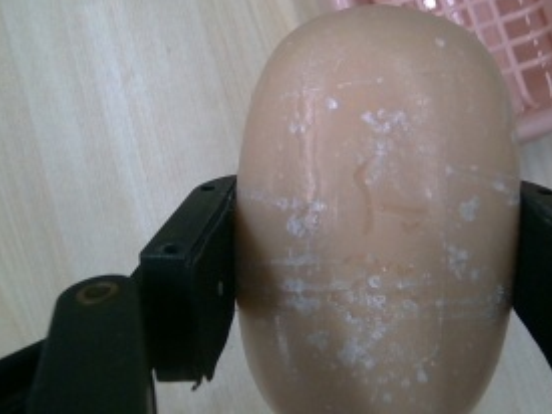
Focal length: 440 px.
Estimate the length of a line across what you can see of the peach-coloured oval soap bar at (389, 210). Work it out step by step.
Actual span ≈ 5.2 cm
Edges: (237, 210), (516, 210)
Apparent span = 516 - 237 = 279 px
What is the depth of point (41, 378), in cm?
4.9
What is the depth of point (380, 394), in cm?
7.2
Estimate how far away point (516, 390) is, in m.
0.176
